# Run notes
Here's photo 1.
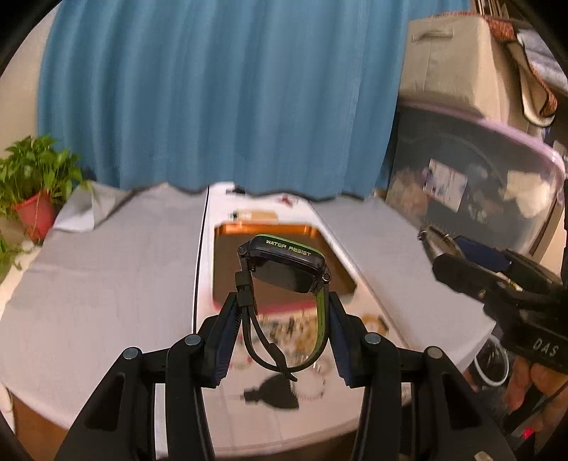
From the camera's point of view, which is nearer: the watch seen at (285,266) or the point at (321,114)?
watch seen at (285,266)
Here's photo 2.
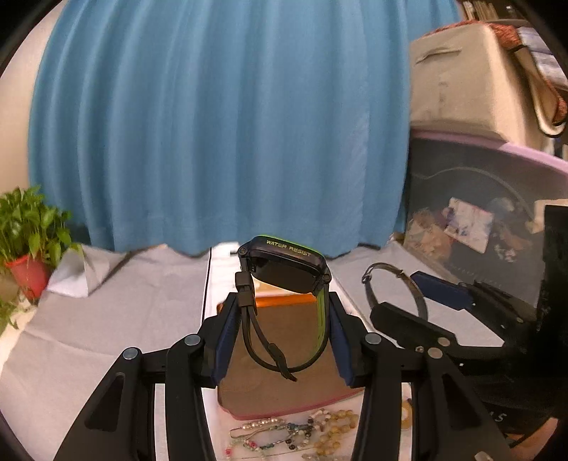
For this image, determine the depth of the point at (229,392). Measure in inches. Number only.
10.0
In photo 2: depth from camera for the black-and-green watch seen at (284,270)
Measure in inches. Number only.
4.6
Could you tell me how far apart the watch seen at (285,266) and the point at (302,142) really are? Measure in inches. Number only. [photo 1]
22.8
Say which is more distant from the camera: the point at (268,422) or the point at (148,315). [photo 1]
point at (148,315)
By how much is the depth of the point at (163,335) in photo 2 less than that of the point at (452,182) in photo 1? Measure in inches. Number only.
5.9
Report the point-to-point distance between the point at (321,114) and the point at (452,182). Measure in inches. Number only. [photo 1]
17.3
